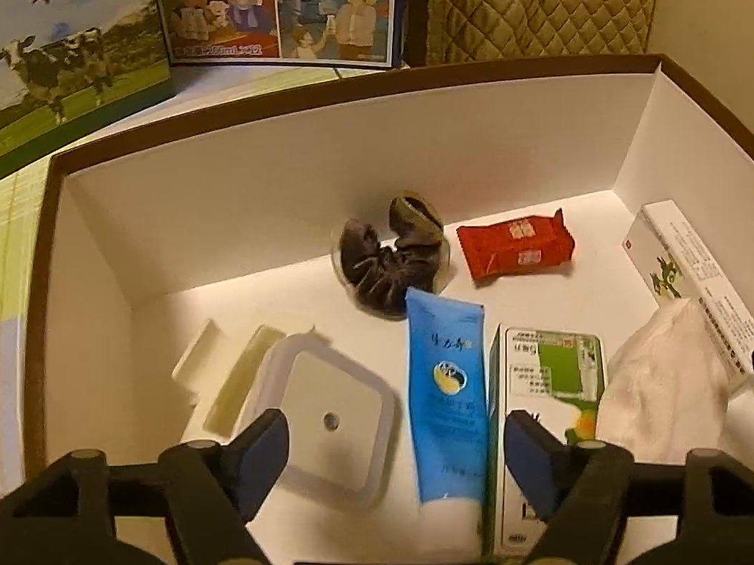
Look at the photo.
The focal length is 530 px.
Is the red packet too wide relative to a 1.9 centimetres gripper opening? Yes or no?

Yes

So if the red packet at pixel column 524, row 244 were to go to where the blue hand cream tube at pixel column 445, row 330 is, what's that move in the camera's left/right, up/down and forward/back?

4.7 centimetres left, 4.8 centimetres down, 1.7 centimetres back

